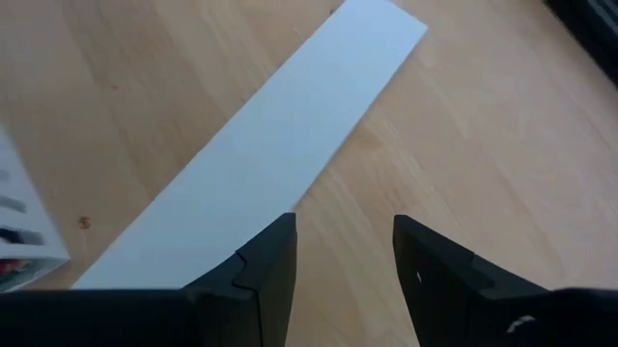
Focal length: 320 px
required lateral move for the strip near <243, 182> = left
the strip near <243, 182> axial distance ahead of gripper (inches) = 2.1
